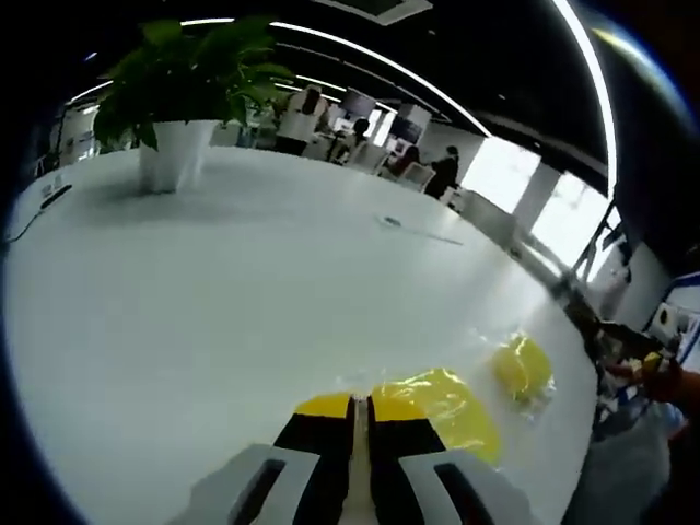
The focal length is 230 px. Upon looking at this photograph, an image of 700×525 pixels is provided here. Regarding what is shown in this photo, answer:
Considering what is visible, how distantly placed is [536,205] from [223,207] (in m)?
4.89

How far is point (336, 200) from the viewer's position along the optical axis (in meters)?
0.47

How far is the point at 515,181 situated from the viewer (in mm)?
3620

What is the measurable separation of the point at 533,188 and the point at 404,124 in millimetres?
2816

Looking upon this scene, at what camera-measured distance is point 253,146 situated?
2362 millimetres

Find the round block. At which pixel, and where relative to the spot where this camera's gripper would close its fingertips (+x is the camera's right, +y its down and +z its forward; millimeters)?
(523, 366), offset (180, 41, 71)

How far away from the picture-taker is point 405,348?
21.4 cm

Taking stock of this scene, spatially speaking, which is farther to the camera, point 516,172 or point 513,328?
point 516,172

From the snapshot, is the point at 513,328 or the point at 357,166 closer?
the point at 513,328

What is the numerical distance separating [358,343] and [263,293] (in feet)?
0.32

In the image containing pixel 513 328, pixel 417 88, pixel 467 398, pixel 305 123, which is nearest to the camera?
pixel 467 398

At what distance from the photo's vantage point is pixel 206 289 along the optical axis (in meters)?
0.17

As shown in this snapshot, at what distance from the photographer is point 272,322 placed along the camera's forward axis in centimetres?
17.9

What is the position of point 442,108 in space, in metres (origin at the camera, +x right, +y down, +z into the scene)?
(1.920, -4.131, 4.074)

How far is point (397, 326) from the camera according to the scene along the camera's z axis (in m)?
0.23

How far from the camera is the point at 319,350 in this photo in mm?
176

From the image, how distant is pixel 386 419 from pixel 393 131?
148.89 inches

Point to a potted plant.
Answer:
(181,98)

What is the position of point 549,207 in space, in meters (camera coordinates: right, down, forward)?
(3.532, -1.426, 3.090)
